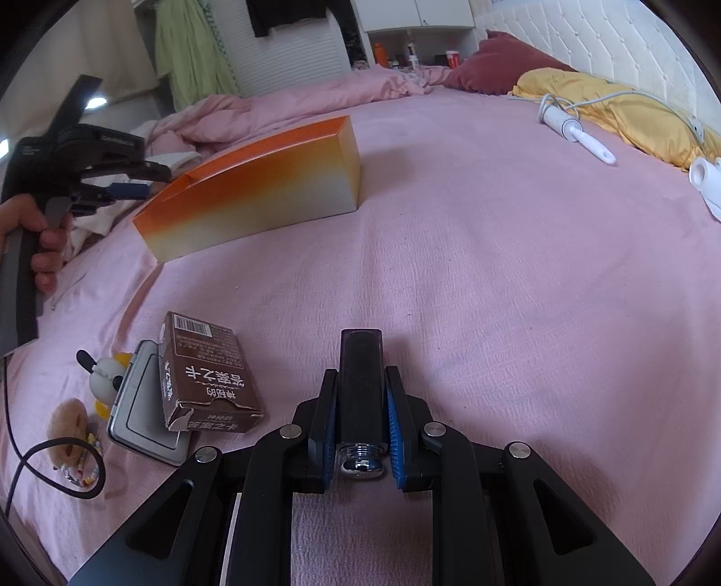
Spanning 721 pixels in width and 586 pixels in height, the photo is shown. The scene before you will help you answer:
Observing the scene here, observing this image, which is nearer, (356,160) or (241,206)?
(241,206)

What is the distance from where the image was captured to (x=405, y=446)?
6.9 centimetres

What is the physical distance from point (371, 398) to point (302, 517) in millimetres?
50

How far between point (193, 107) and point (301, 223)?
1.099 meters

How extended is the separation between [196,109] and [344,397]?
1.243 m

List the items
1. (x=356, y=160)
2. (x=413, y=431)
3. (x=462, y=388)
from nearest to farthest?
(x=413, y=431), (x=462, y=388), (x=356, y=160)

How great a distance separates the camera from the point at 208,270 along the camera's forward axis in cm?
20.3

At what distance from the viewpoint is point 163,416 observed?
9.3 centimetres

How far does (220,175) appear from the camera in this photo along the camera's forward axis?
0.609 ft

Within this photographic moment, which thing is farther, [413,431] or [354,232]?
[354,232]

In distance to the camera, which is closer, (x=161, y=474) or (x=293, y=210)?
(x=161, y=474)

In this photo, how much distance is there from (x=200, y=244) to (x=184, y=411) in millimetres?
201

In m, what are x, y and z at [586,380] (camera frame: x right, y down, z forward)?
(0.088, 0.029, 0.078)

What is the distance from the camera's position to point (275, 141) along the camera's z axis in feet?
0.899

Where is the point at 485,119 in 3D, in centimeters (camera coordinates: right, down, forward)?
(21.6, -32.2, 36.1)

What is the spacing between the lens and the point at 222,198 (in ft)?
0.658

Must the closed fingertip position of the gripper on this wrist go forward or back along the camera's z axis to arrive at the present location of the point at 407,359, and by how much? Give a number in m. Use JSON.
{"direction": "back", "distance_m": 0.019}

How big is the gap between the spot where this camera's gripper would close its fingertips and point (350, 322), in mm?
29

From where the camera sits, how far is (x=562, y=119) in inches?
10.22

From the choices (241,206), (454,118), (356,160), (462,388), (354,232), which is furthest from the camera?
(454,118)

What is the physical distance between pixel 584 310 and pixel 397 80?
39.53 inches

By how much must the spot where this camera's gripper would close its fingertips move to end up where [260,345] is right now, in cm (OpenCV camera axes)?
(-5.2, -1.7, 0.5)

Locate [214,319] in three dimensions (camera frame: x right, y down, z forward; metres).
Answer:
(-0.091, 0.008, 0.157)

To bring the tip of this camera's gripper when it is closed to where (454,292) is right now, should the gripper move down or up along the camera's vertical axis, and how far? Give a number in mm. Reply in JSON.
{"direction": "up", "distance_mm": 43}

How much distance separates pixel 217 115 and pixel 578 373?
4.206 feet

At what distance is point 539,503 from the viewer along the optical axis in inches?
1.67

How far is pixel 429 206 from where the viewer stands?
0.610ft
